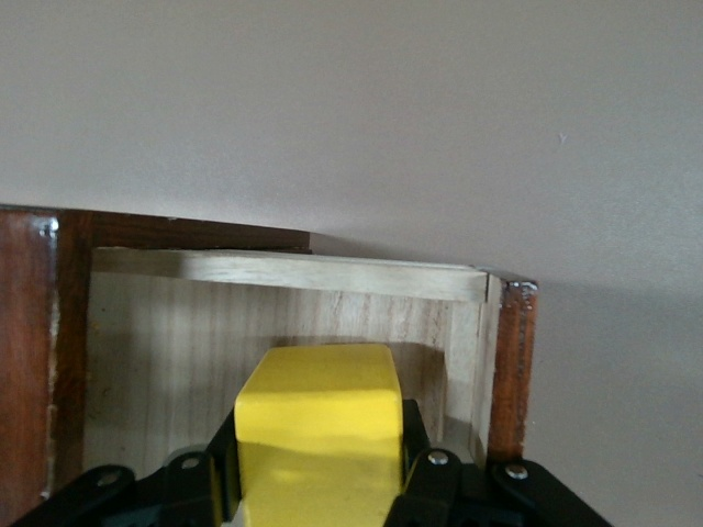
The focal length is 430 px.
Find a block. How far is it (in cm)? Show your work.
Position in the image: (319, 423)
Edges: (235, 435), (402, 435)
Apparent size = 402 - 235 = 167 px
Real size ~ 5.1 cm
Depth = focal length * real size / apparent size = 430 * 5.1 / 167 = 13.1 cm
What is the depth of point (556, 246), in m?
0.287
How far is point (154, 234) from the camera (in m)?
0.143
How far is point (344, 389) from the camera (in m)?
0.128
